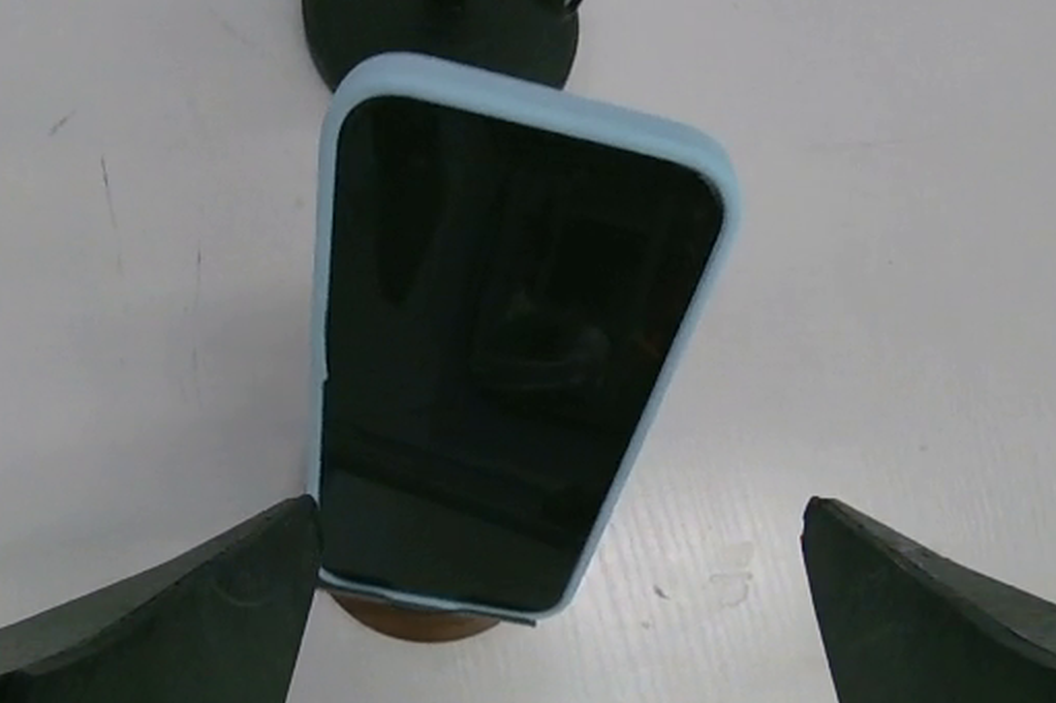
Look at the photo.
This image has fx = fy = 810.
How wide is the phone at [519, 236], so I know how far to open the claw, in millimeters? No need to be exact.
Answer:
73
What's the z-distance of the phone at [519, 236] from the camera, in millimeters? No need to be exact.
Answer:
148
